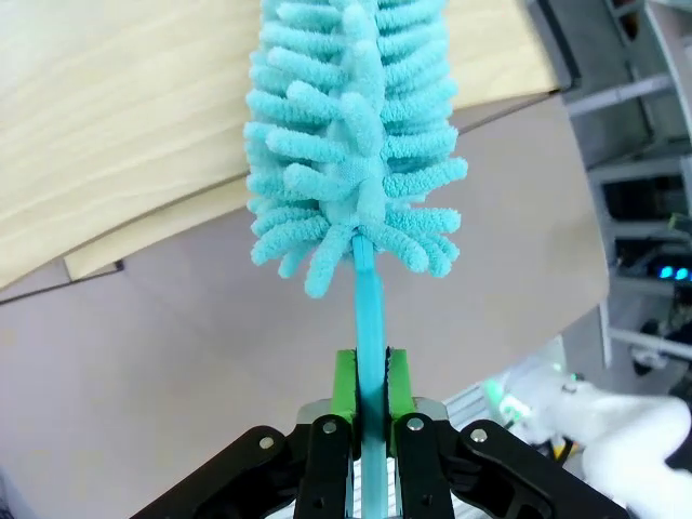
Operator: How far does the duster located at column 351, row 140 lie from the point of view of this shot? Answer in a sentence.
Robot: The camera is separated from the duster located at column 351, row 140 by 4.8 in.
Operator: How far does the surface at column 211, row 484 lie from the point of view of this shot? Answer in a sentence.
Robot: The camera is separated from the surface at column 211, row 484 by 3.2 in.
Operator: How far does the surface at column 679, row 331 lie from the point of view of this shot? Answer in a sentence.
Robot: The camera is separated from the surface at column 679, row 331 by 69.7 in.
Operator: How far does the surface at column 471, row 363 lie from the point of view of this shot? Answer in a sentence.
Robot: The camera is separated from the surface at column 471, row 363 by 23.9 in.
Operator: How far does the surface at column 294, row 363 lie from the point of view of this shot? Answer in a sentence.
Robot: The camera is separated from the surface at column 294, row 363 by 21.1 in.
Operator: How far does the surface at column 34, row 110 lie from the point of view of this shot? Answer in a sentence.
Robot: The camera is separated from the surface at column 34, row 110 by 5.6 in.
